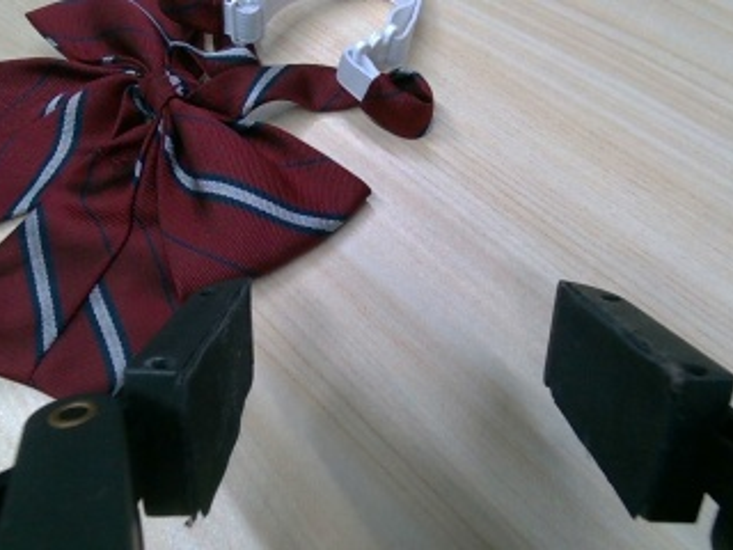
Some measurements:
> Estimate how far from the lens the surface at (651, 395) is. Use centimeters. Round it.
Maybe 7cm.
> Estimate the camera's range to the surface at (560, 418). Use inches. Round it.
Around 5in.
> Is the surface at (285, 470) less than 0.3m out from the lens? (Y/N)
Y
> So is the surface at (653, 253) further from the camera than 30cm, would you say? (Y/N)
N
